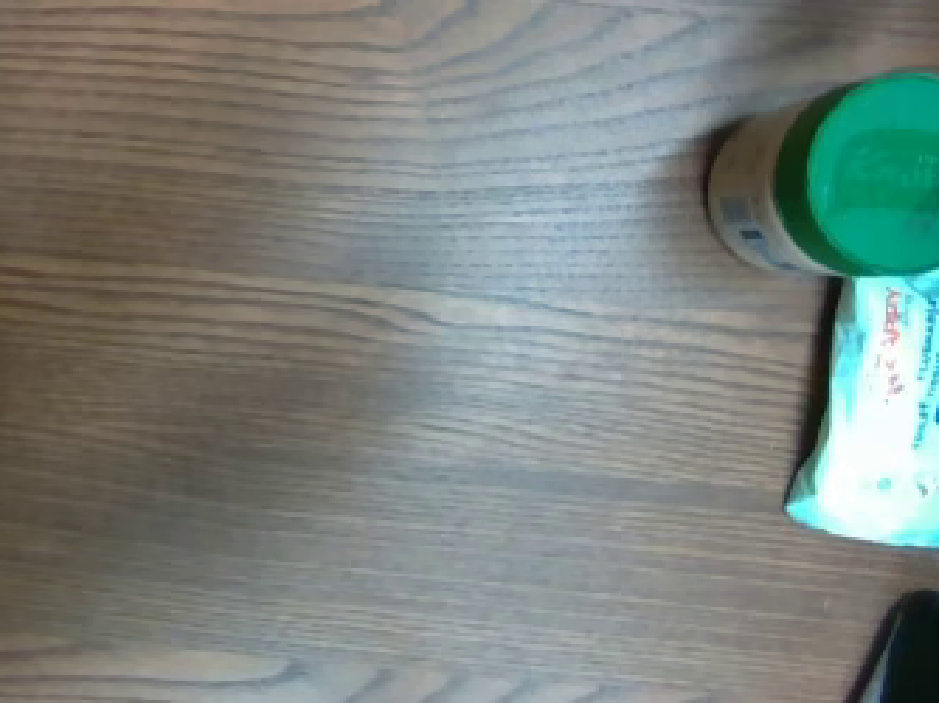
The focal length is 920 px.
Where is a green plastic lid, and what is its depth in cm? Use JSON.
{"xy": [892, 161], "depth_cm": 29.1}
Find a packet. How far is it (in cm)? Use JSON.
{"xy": [934, 333], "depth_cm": 35.3}
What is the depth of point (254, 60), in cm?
37.3
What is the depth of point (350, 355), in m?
0.382
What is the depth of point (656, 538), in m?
0.387
